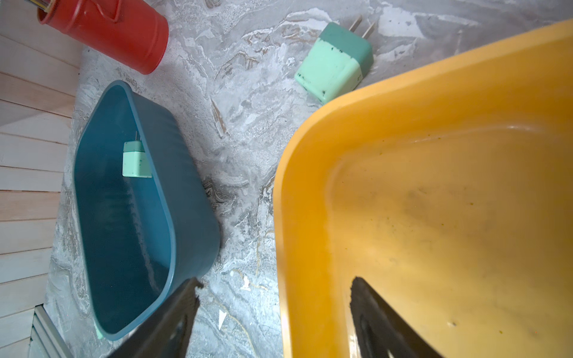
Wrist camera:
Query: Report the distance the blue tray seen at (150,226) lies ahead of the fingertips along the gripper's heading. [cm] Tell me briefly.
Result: That'd be 15.7 cm.
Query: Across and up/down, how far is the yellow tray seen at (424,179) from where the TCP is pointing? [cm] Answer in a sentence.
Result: Move 9.7 cm to the right and 2.7 cm up to align with the yellow tray seen at (424,179).
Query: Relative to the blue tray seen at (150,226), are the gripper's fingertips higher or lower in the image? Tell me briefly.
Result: The gripper's fingertips are lower in the image.
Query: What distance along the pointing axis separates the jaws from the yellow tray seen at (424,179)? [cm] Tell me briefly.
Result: Approximately 5.8 cm.
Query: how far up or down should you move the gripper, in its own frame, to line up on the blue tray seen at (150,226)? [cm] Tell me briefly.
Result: Move the gripper 9.5 cm down.
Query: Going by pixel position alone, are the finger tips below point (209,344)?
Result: No.
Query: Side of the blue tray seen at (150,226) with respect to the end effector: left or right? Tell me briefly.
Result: Left for the blue tray seen at (150,226).
